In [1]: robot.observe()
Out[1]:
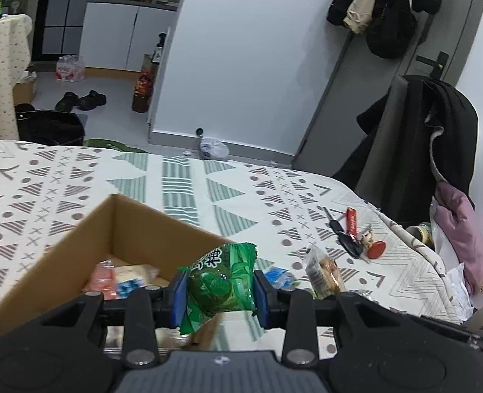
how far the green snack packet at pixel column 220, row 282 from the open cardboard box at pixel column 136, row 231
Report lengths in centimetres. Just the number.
19.3

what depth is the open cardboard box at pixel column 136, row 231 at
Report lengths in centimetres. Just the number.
29.3

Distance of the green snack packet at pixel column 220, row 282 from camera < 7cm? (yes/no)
no

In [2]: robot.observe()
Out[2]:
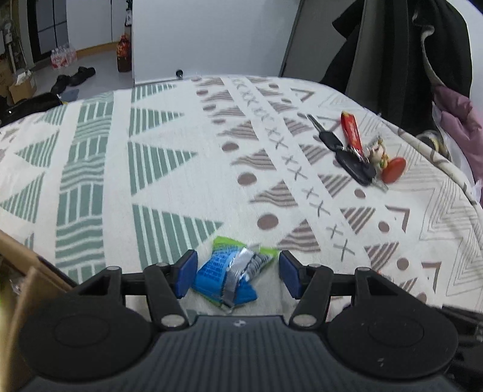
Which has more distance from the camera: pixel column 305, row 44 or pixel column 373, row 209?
pixel column 305, row 44

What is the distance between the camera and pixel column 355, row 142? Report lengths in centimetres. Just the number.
26.7

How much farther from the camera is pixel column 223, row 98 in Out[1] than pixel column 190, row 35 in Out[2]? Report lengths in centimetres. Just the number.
48.4

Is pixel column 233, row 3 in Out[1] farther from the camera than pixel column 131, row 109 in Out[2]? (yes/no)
yes

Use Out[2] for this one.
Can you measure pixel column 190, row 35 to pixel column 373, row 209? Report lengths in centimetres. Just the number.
123.3

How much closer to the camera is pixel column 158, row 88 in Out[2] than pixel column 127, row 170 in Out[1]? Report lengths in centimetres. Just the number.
16.8

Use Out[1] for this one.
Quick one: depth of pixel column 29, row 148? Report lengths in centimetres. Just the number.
41.9

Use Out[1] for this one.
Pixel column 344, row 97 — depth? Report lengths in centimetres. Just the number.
138.9

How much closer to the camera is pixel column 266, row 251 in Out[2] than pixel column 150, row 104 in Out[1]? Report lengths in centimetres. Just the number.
142.1

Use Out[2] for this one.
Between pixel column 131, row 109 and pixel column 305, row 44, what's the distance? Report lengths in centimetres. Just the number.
121.2

